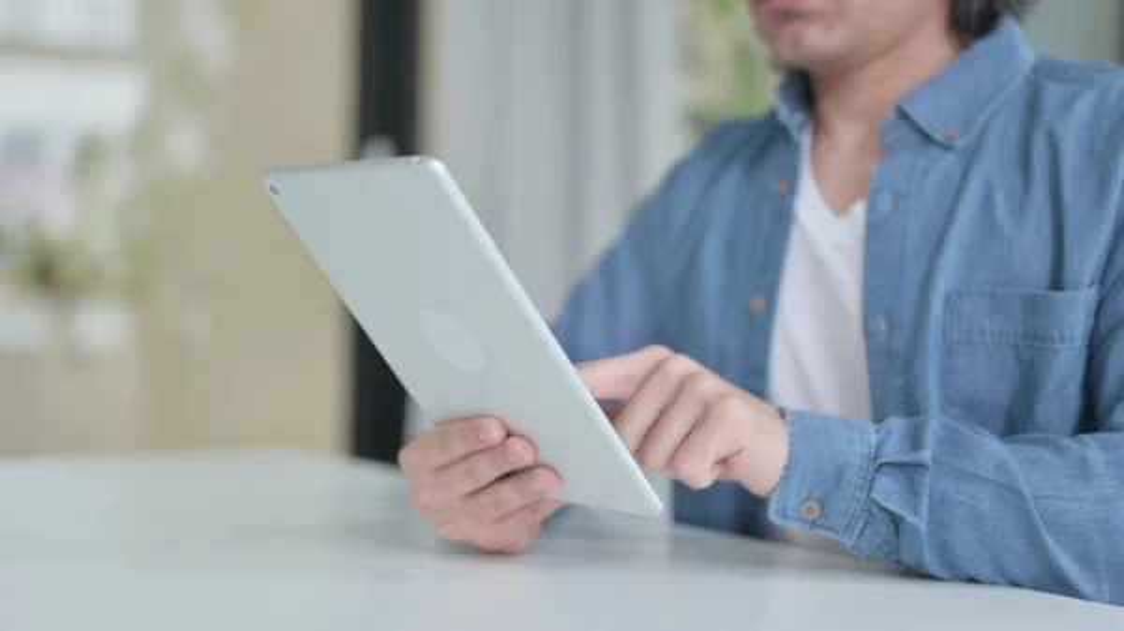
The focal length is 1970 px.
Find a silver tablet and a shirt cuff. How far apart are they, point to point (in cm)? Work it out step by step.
Silver tablet: pixel (456, 315), depth ≈ 107.5 cm
Shirt cuff: pixel (825, 476), depth ≈ 113.3 cm
Gap across the image ≈ 22.9 cm
Depth gap = 113.3 - 107.5 = 5.8 cm
Straight-line distance = sqrt(gap across the image^2 + depth gap^2) = sqrt(22.9^2 + 5.8^2) = 23.6 cm
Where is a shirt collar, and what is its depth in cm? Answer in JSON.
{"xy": [941, 92], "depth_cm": 134.7}
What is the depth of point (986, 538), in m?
1.114
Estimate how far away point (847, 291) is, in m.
1.368
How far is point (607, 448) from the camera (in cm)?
106.1
